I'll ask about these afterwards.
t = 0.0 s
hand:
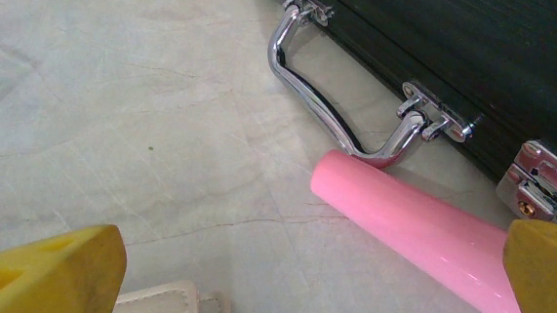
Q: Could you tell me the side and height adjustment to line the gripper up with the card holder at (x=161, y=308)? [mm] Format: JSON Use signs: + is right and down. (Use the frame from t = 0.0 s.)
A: {"right_mm": -57, "down_mm": 63}
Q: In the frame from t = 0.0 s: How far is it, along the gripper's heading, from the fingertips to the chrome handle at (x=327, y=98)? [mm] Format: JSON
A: {"result_mm": 116}
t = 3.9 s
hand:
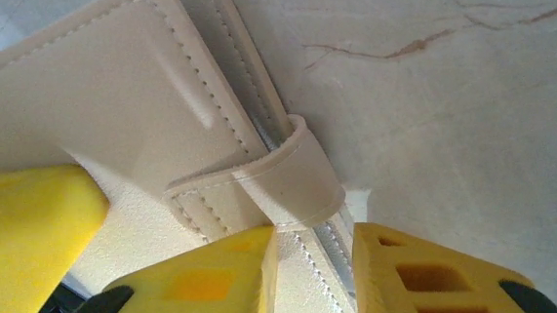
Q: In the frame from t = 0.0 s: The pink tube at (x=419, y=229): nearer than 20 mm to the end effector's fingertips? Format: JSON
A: {"result": false}
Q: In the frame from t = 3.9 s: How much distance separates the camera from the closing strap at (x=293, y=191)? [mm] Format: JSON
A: {"result_mm": 83}
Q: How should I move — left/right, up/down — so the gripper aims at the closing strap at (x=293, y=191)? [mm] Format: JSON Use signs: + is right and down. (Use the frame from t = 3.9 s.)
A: {"right_mm": -5, "down_mm": -18}
